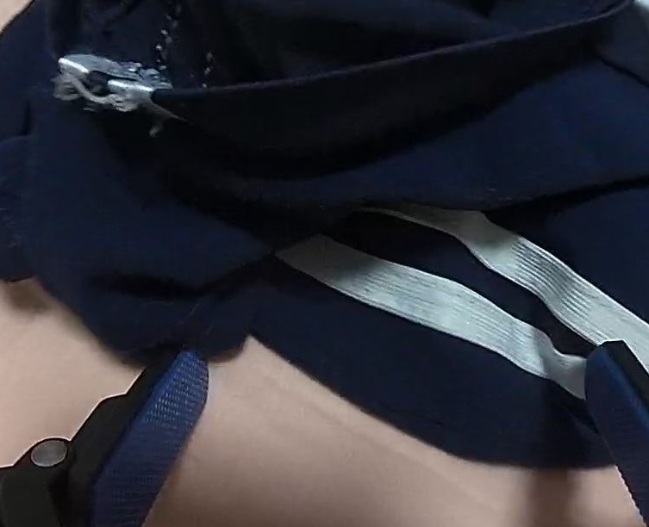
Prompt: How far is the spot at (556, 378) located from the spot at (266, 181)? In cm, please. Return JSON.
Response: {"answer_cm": 7.7}

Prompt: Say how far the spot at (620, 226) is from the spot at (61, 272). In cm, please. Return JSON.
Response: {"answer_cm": 12.0}

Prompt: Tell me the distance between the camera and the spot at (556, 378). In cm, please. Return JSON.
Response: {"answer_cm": 11.0}

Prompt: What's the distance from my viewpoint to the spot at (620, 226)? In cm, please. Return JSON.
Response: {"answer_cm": 10.8}

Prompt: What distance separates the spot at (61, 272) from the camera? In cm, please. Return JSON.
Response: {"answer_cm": 9.5}

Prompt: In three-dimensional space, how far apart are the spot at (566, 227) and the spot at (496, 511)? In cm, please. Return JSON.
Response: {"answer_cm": 6.8}

